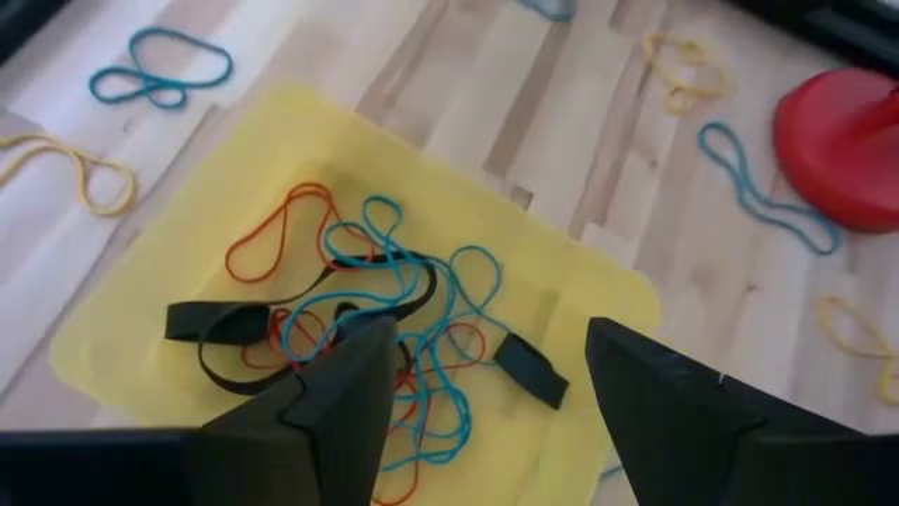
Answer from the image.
<question>Break down the path from the hand to the yellow tray at (531,457) into its three gripper-frame parts.
Options: 4 centimetres to the right, then 16 centimetres down, then 12 centimetres forward | 4 centimetres to the left, then 16 centimetres up, then 12 centimetres forward | 4 centimetres to the left, then 16 centimetres down, then 12 centimetres forward | 4 centimetres to the right, then 16 centimetres up, then 12 centimetres forward</question>
<answer>4 centimetres to the right, then 16 centimetres down, then 12 centimetres forward</answer>
